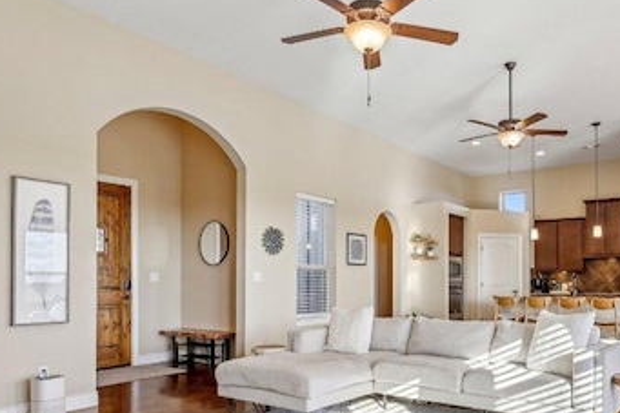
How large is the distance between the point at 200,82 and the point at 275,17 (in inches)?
51.9

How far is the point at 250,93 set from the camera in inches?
255

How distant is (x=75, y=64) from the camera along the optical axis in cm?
504

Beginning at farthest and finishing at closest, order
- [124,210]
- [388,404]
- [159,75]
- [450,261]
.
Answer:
[450,261] > [124,210] > [159,75] > [388,404]

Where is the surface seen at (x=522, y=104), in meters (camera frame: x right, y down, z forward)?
(2.82, -1.32, 6.87)

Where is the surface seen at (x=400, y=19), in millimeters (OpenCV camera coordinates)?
(847, -1650, 4928)

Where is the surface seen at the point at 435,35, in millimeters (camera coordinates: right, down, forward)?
(868, -1135, 3663)

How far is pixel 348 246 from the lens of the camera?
25.0 feet

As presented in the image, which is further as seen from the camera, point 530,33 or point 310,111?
point 310,111

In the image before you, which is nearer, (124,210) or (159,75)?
(159,75)

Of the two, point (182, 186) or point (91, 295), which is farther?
point (182, 186)

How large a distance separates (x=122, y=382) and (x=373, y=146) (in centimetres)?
486

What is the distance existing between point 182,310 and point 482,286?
5.20m

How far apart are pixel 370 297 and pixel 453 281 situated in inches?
75.6

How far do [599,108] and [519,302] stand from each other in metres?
2.87

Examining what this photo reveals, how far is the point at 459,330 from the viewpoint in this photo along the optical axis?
4.44 meters

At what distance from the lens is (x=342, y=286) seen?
7.49 meters

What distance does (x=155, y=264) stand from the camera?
744cm

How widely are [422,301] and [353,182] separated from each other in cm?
256

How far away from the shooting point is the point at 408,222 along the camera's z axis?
898 cm

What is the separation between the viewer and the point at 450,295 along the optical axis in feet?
29.0

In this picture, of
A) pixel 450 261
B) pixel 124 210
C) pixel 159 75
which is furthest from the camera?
pixel 450 261

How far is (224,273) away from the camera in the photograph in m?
7.18
